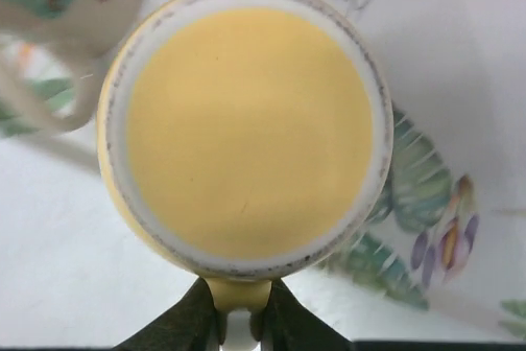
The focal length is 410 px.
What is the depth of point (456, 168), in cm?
21.1
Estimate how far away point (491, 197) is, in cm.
21.0
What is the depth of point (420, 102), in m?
0.207
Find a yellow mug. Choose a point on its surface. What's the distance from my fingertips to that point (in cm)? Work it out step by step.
Where the fingertips would meet: at (241, 278), depth ≈ 14.9 cm
Yellow mug: at (245, 117), depth ≈ 8.0 cm
Forward = object depth - fingertip depth = 8.0 - 14.9 = -6.9 cm
Right of the fingertips ≈ 0.2 cm
Down from the fingertips ≈ -4.0 cm
Straight-line distance = √(forward² + right² + down²) = √((-6.9)² + 0.2² + (-4.0)²) = 8.0 cm
